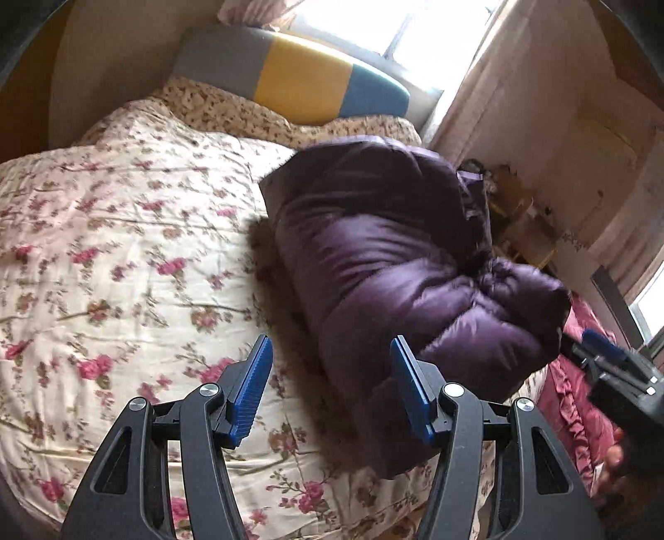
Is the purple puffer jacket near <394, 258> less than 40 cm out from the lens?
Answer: Yep
